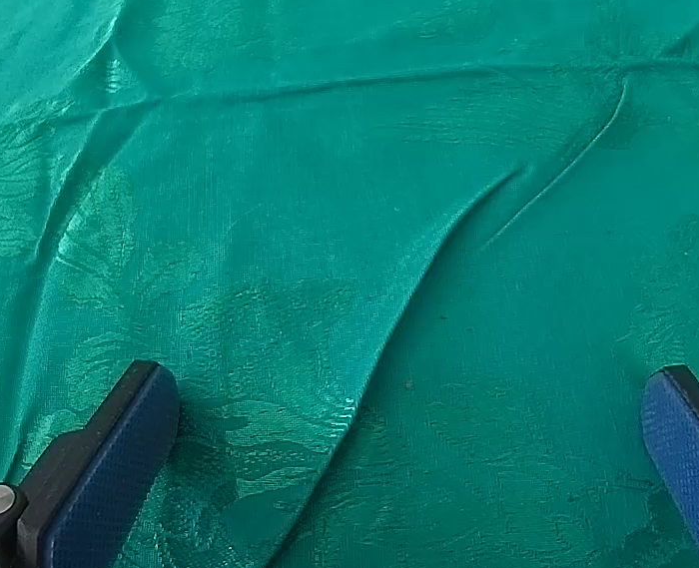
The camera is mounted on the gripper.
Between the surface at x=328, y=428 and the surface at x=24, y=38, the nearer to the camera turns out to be the surface at x=328, y=428.
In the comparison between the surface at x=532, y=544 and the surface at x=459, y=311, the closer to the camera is the surface at x=532, y=544.
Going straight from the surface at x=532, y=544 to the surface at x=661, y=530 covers 1.0 inches.
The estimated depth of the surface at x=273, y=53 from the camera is 6.9 inches.
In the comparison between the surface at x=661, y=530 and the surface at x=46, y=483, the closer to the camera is the surface at x=46, y=483.
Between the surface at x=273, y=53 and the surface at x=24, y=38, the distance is 4.1 inches.
